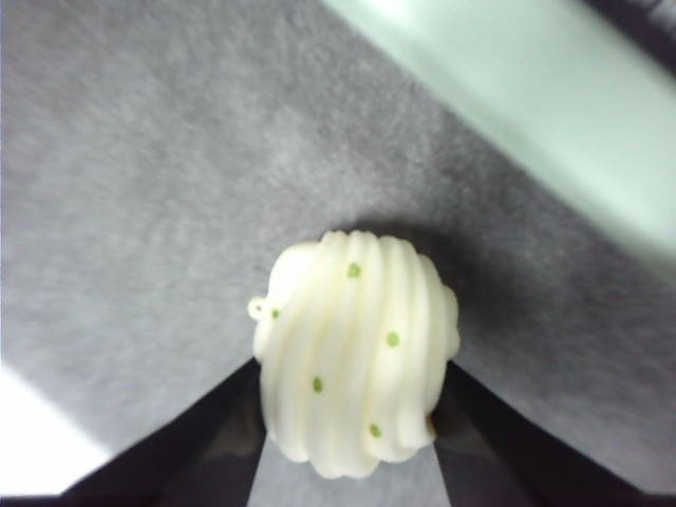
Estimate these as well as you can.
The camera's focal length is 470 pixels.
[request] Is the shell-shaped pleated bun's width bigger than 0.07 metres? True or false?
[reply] False
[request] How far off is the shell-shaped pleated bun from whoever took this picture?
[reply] Maybe 0.094 metres.
